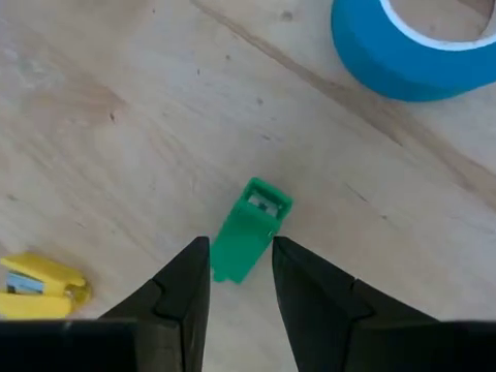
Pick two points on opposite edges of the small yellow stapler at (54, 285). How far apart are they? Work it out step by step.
True size ~ 3.6 cm
Edge pixels: (6, 285), (89, 285)
Apparent size = 89 - 6 = 83 px
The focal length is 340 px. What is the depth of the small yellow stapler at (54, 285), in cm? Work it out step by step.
Depth = focal length * true size / apparent size = 340 * 3.6 / 83 = 14.7 cm
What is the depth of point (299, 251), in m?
0.092
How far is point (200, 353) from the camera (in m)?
0.085
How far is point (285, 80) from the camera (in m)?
0.119
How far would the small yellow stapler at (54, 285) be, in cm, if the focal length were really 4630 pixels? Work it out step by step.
Depth = focal length * true size / apparent size = 4630 * 3.6 / 83 = 200.8 cm
